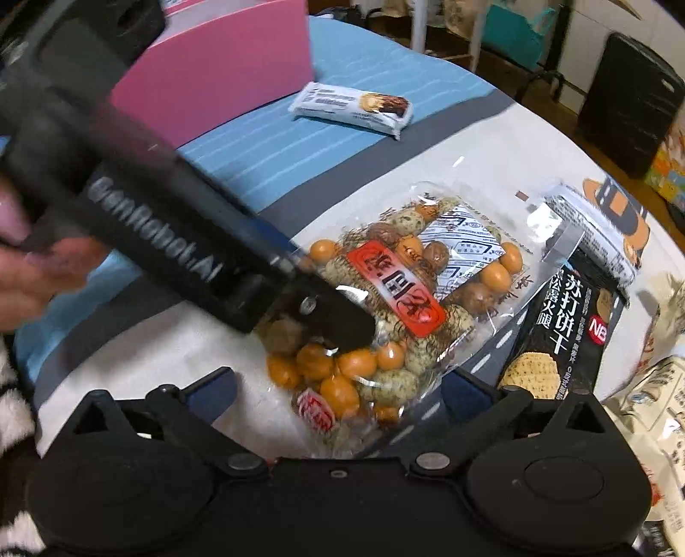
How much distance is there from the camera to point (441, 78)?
277mm

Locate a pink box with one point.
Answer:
[223,73]

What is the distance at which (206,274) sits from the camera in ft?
0.235

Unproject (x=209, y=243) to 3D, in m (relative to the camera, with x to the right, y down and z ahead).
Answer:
(-0.030, -0.013, 0.071)

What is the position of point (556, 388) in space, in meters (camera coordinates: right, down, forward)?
(0.099, 0.041, 0.115)

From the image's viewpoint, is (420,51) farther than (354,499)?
Yes

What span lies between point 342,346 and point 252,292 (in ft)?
0.166

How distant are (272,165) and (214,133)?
0.287ft

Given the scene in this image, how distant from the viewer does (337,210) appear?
18.9 cm

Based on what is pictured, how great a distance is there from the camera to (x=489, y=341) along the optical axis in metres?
0.138

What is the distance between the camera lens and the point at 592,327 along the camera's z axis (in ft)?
0.419

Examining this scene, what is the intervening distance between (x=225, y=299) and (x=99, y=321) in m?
0.157

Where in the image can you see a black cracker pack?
[565, 326]

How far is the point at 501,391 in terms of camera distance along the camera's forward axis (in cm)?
9.0

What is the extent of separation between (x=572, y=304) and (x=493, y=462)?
12.6 centimetres

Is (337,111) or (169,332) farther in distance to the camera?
(337,111)

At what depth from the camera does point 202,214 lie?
0.070 metres

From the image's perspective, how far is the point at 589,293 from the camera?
0.136m

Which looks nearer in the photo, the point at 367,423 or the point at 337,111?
the point at 367,423
